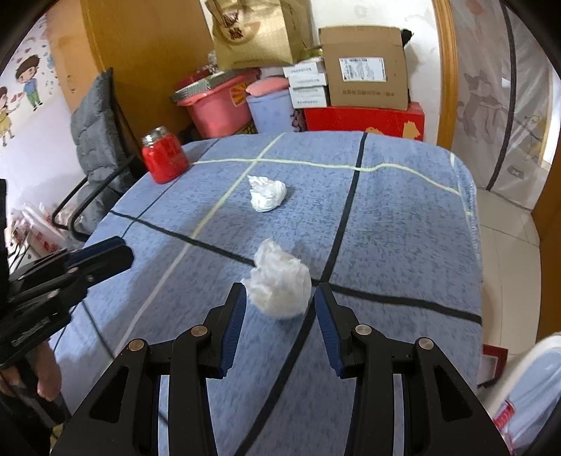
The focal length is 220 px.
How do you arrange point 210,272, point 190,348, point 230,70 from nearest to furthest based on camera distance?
1. point 190,348
2. point 210,272
3. point 230,70

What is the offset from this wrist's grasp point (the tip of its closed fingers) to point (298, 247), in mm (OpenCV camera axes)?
(17, -26, 65)

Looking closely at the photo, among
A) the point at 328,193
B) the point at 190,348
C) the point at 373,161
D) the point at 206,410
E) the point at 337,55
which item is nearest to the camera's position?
the point at 206,410

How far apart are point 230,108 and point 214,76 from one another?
143 millimetres

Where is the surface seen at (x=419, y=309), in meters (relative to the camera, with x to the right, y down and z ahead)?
(0.100, 0.052, 0.124)

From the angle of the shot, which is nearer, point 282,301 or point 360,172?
point 282,301

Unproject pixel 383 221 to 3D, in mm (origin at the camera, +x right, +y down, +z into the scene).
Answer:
(98, -14, 187)

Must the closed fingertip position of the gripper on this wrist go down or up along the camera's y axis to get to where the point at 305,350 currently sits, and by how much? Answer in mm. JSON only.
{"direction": "down", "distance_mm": 42}

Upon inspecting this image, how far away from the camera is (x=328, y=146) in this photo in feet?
1.015

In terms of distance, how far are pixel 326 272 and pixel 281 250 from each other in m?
0.046

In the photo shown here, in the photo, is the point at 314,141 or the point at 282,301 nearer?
the point at 282,301

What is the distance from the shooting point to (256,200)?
0.231 m

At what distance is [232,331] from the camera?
8.4 cm

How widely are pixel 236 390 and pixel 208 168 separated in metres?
0.334

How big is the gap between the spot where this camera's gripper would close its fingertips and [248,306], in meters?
0.049

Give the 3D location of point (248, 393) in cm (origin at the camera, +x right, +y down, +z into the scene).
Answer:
(-2.1, 10.8, 11.8)

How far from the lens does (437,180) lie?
0.211 m

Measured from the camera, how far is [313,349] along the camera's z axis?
0.431 feet

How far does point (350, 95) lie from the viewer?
52.0 cm

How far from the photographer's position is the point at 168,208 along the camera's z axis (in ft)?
0.982

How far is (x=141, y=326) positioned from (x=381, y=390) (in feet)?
0.696

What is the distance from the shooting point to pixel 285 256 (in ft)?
0.487

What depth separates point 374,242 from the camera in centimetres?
17.5

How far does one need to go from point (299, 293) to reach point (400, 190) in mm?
164

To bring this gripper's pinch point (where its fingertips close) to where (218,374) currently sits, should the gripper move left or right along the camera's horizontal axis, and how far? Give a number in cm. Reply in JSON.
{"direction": "left", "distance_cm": 2.3}

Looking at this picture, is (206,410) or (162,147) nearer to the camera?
(206,410)

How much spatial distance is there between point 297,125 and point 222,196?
0.570m
